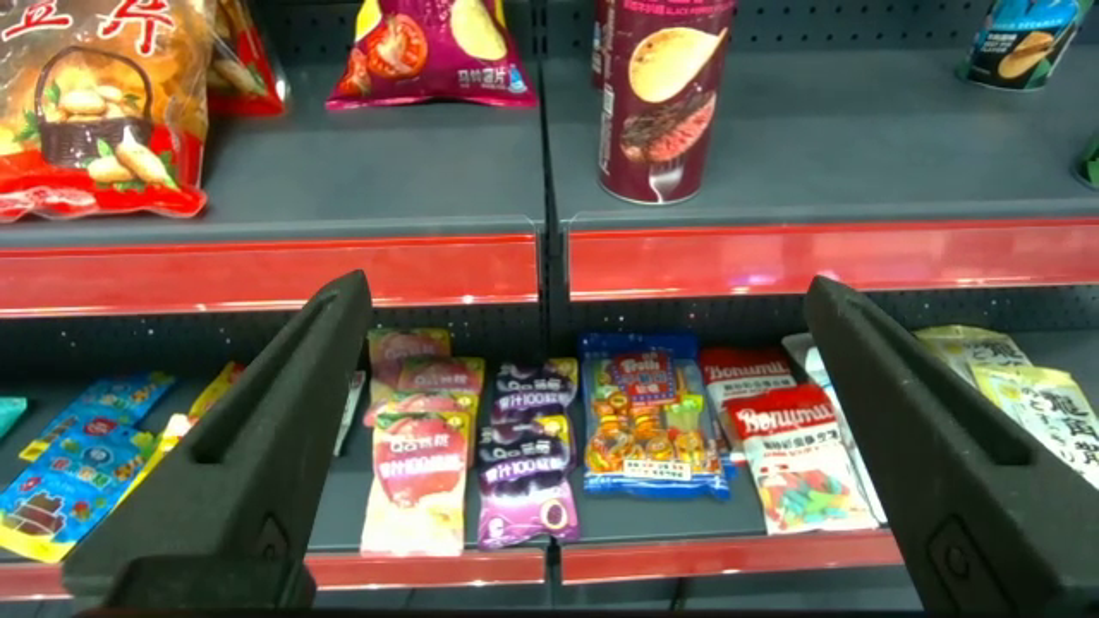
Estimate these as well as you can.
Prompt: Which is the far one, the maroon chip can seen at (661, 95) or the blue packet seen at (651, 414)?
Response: the blue packet

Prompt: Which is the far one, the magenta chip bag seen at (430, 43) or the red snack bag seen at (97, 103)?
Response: the magenta chip bag

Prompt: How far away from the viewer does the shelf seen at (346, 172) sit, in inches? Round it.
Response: 15 inches

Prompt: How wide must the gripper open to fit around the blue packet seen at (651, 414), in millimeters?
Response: 155 millimeters

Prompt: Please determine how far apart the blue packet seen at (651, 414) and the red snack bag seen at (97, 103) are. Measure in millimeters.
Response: 575 millimeters

